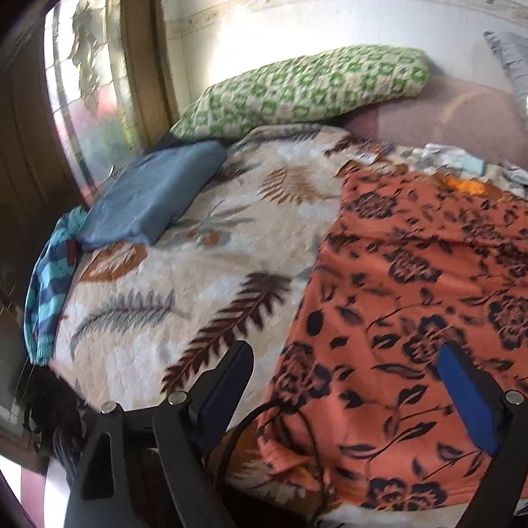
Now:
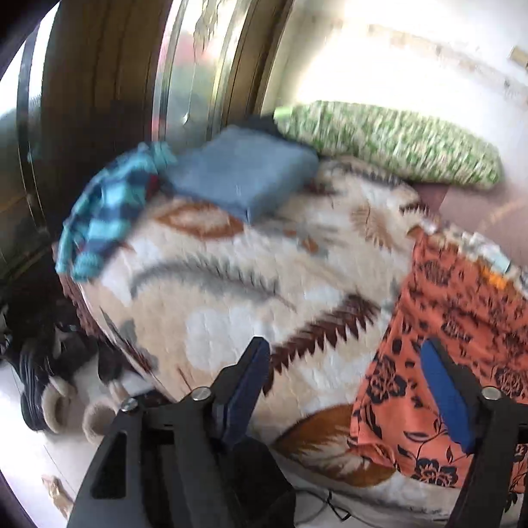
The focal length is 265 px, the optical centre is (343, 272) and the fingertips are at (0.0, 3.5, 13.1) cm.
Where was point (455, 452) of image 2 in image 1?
[428, 463]
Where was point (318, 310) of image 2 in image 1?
[214, 309]
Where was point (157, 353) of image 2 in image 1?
[95, 403]
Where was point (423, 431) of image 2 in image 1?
[366, 442]
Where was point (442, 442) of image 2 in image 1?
[401, 452]
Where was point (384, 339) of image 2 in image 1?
[295, 319]
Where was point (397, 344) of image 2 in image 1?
[315, 320]
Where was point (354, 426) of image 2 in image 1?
[267, 447]
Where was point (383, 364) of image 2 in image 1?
[293, 355]
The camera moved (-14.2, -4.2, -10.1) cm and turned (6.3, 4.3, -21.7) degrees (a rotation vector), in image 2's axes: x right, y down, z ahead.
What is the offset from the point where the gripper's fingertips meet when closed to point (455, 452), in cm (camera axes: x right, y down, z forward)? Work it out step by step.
In image 1: (428, 463)
Lens distortion: too large to triangulate
Depth ≈ 24.5 cm
Right of the camera ≈ 13.6 cm
Down from the camera ≈ 21.7 cm
From the fingertips = (right, down, depth) − fingertips = (13.6, 21.7, 24.5) − (0.0, 3.5, 13.1) = (13.6, 18.2, 11.4) cm
Would the fingertips close on that exact spot? no
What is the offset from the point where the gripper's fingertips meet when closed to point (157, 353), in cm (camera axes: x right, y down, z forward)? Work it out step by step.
In image 1: (95, 403)
Lens distortion: too large to triangulate
Depth ≈ 24.5 cm
Right of the camera ≈ -21.9 cm
Down from the camera ≈ 9.5 cm
From the fingertips = (right, down, depth) − fingertips = (-21.9, 9.5, 24.5) − (0.0, 3.5, 13.1) = (-21.9, 6.0, 11.4) cm
Would the fingertips close on that exact spot? no
